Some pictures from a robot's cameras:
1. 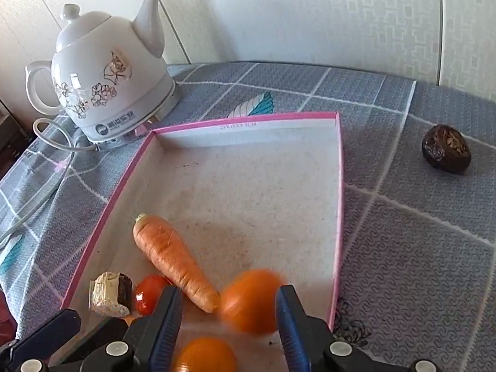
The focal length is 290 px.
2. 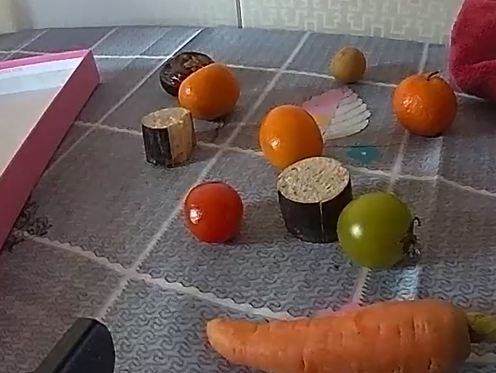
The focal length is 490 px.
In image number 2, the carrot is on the right.
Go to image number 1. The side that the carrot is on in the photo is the left.
